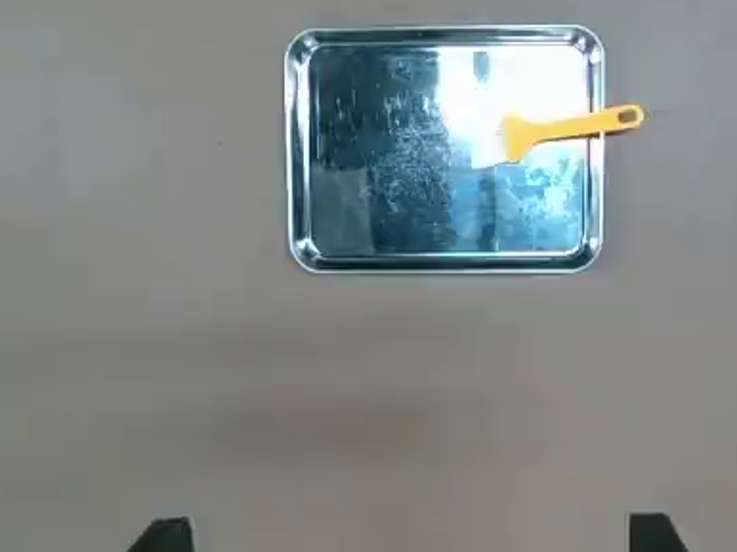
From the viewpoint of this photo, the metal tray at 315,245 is 0.66 m away.
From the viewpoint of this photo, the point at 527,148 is 0.62 m away.
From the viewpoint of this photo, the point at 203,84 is 0.66 m away.
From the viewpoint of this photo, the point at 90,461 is 0.72 m away.
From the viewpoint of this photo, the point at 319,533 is 0.69 m away.
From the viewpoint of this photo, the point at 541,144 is 0.62 m away.
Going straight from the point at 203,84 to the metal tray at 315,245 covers 0.17 m.
